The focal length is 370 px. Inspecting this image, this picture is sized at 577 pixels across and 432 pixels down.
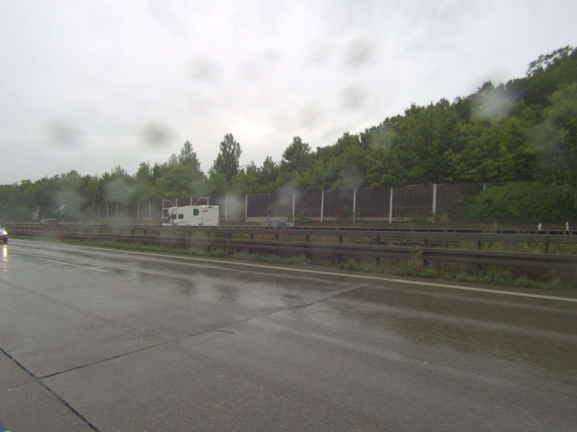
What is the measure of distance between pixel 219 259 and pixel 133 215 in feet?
195

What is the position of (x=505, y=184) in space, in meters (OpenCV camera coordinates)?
(18.58, -2.63, 33.17)

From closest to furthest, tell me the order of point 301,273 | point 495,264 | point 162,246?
point 495,264, point 301,273, point 162,246

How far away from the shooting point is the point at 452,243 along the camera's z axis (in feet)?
35.0

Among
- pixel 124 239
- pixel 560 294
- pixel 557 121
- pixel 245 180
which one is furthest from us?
pixel 245 180

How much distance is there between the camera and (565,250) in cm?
883

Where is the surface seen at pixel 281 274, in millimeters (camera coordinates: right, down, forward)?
(-265, 1974, 12951)

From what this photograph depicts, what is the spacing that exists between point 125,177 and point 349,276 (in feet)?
241

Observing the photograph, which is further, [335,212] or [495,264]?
[335,212]

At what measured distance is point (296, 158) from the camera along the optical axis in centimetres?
5759

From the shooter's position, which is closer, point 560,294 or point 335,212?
point 560,294

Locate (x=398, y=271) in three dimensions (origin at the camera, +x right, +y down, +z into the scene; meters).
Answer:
(2.87, 1.44, 9.99)

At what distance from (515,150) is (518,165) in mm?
1306

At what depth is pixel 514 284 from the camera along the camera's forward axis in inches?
333

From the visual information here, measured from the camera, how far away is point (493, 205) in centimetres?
3102

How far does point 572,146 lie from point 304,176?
955 inches

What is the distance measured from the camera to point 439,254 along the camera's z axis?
9.75 meters

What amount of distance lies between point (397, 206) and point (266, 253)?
25102mm

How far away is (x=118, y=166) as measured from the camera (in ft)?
246

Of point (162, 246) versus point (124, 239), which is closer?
point (162, 246)

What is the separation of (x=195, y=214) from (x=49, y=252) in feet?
61.1

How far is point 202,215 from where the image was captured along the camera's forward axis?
3501 cm

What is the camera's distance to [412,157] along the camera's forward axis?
35460 mm
